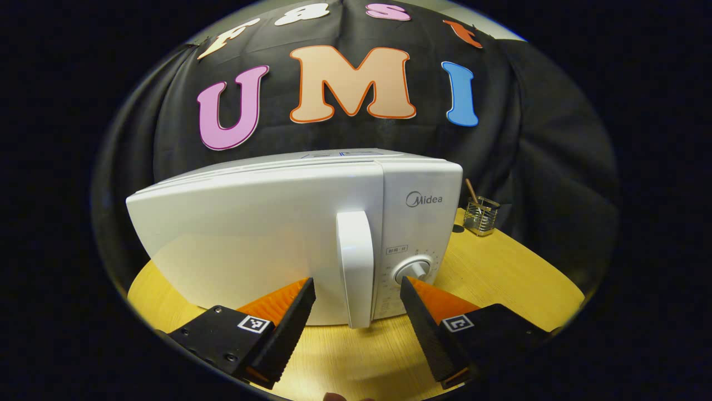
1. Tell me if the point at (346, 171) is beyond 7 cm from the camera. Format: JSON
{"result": true}
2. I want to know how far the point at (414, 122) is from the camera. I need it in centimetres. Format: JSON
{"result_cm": 44.6}
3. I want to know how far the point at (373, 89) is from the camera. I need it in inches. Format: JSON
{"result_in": 15.5}
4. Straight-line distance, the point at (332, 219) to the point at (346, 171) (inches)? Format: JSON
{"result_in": 1.4}
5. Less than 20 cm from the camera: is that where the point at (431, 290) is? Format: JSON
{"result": true}
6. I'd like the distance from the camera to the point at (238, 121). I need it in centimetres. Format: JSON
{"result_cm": 38.1}
